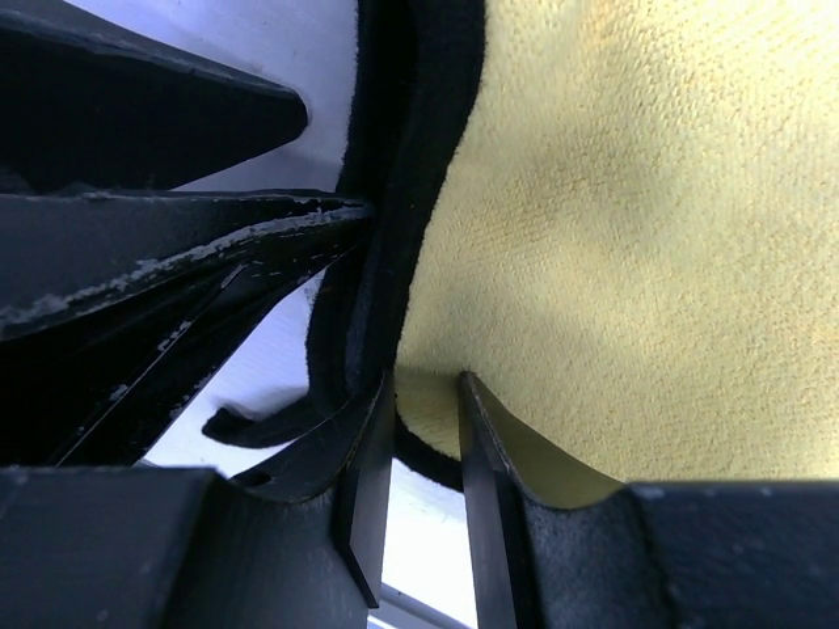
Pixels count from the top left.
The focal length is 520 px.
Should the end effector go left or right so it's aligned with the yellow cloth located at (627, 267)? right
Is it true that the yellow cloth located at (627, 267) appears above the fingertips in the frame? yes
